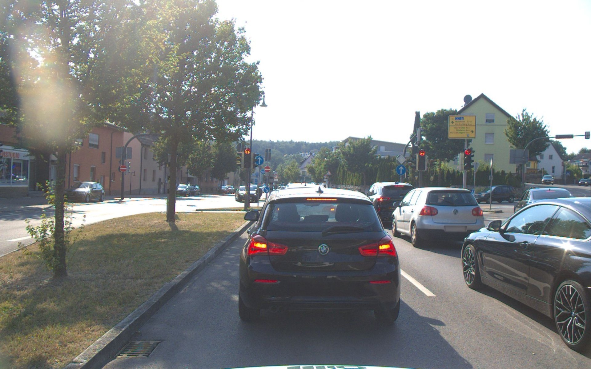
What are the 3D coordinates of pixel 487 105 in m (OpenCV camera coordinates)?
(26.11, -10.04, 69.20)

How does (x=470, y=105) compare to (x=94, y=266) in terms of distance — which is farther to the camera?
(x=470, y=105)

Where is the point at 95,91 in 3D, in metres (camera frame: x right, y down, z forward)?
(-2.63, -1.10, 6.40)

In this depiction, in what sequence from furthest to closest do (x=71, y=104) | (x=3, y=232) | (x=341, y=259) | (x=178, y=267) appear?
1. (x=3, y=232)
2. (x=178, y=267)
3. (x=71, y=104)
4. (x=341, y=259)

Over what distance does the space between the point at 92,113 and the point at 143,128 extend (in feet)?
30.9

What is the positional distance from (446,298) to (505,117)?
67.9 meters

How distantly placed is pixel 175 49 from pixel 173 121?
38.9 feet

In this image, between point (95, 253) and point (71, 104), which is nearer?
point (71, 104)

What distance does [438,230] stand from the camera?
11941 mm

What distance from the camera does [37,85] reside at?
623 cm

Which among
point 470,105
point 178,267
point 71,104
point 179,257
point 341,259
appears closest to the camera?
point 341,259

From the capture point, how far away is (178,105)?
15298mm

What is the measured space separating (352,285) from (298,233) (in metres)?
0.72

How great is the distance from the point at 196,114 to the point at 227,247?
5.22m

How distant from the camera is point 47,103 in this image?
234 inches

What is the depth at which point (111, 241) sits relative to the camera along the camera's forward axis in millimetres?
11722

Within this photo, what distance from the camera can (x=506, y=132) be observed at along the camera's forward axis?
59423 millimetres

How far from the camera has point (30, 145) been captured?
3050cm

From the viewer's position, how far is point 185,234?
13561 mm

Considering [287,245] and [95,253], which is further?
[95,253]

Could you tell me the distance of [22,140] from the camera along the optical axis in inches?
1209

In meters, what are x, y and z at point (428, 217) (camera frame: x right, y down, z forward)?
(3.10, 0.83, 12.07)

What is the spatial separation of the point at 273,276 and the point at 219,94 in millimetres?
11553
